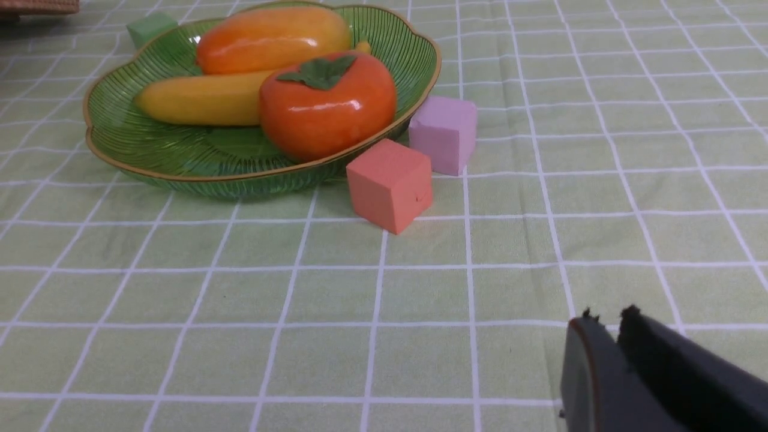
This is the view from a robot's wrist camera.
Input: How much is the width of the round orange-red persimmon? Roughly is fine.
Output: 85 mm.
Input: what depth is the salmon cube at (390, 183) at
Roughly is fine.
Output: 293 mm.
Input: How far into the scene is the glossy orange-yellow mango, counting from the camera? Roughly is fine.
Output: 380 mm.
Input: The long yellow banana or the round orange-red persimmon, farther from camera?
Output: The long yellow banana.
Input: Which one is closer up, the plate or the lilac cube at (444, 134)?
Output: The lilac cube.
